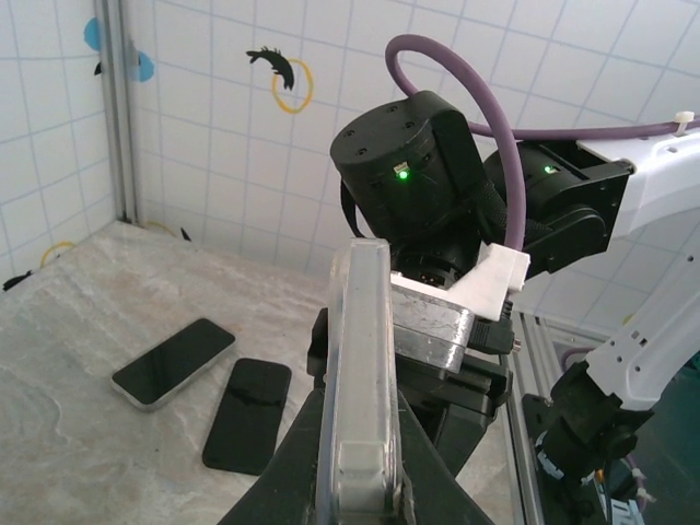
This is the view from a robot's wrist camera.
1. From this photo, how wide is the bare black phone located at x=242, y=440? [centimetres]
About 7.4 centimetres
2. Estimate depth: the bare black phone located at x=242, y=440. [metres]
About 0.467 metres
